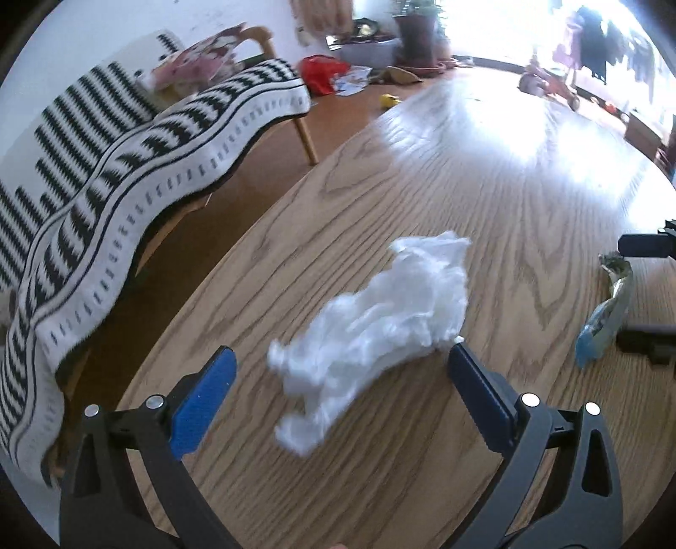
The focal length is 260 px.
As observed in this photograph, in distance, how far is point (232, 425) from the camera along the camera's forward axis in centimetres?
11.4

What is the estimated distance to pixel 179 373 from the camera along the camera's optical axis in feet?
0.45

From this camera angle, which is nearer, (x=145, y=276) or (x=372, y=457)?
(x=372, y=457)

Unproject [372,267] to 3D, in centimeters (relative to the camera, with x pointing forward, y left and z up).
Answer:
(15.2, -2.0, 0.3)

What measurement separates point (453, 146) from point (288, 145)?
1.30 meters

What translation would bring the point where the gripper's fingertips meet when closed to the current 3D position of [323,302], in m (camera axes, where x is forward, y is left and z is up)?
(0.016, 0.009, 0.019)

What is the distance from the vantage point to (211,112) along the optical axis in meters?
0.52

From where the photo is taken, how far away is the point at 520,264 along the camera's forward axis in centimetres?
13.1

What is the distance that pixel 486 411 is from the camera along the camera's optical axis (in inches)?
2.72

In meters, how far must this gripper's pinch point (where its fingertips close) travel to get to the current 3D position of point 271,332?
0.04

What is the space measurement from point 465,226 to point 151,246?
2.075 ft

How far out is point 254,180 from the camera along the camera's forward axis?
1159mm

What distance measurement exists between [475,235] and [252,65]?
1003 millimetres

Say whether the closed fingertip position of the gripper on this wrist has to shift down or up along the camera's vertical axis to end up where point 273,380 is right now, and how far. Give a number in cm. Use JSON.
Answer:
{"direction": "down", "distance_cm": 2.1}

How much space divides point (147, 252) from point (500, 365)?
667mm

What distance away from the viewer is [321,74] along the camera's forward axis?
1.56 meters

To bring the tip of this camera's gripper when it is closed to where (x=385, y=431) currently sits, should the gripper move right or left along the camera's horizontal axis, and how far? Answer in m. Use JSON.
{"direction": "right", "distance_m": 0.021}

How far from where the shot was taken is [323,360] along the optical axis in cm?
9.9

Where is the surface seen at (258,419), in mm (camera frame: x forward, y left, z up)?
(114, 42, -75)

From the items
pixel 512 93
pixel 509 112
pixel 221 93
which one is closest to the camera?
pixel 509 112

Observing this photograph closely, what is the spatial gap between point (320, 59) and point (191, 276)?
1875 millimetres

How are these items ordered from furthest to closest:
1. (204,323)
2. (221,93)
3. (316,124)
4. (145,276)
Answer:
(316,124), (145,276), (221,93), (204,323)

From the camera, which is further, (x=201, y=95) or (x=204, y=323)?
(x=201, y=95)

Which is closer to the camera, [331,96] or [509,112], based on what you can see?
[509,112]

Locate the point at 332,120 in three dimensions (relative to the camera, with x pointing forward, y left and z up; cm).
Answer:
(135.2, 3.9, 91.0)

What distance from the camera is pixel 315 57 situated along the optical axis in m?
1.53

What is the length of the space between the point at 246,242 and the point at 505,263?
7.08 inches
